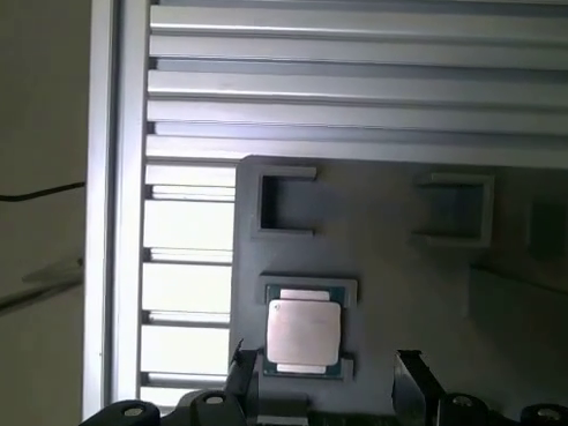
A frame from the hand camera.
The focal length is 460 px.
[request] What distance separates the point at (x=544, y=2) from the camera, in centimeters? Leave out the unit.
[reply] 27.6
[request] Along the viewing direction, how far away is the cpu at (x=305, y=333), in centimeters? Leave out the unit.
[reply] 26.1
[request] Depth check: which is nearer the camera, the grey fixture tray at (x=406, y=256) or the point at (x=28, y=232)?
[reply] grey fixture tray at (x=406, y=256)
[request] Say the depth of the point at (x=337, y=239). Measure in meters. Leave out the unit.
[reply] 0.275
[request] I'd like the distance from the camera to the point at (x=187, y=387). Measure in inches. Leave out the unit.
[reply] 11.3
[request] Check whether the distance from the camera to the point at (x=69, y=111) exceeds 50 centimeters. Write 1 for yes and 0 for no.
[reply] 1
